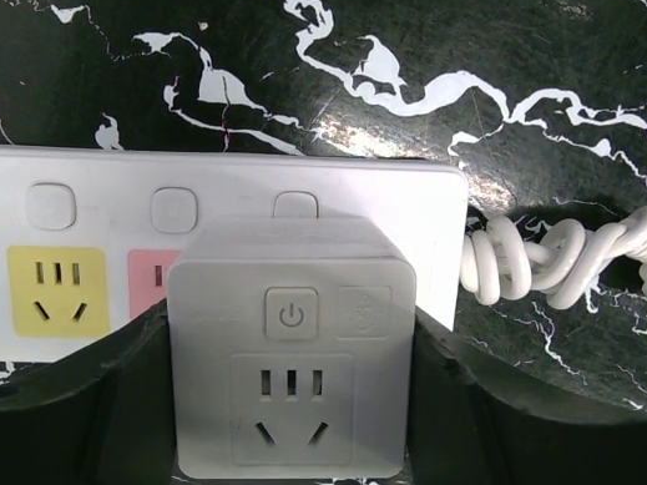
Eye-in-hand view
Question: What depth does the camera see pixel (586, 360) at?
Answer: 22.5 centimetres.

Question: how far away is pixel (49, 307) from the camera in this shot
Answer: 16.8 centimetres.

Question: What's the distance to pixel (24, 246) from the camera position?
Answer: 16.3 centimetres.

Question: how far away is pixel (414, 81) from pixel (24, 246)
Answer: 15.6 centimetres.

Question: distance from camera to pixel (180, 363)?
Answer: 11.4 centimetres.

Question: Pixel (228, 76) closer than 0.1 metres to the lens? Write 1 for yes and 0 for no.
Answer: 0

